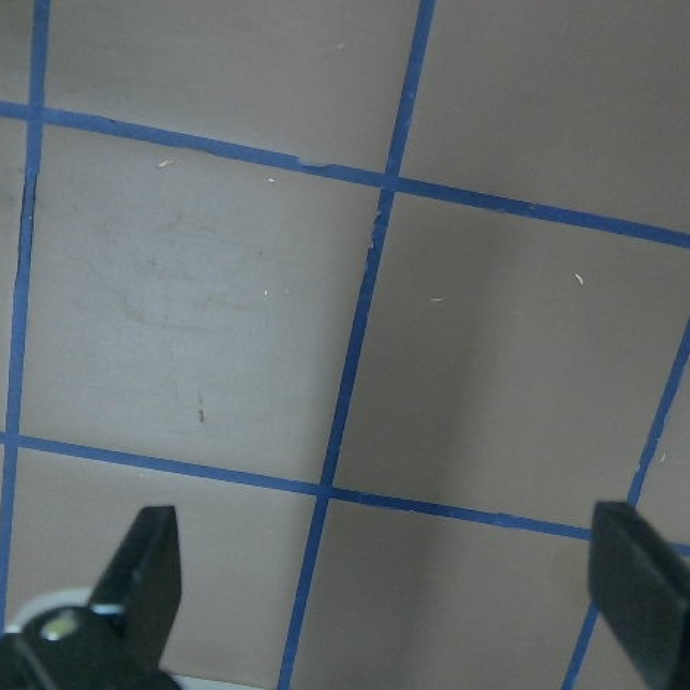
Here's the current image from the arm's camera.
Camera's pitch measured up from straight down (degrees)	16
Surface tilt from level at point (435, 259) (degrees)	0
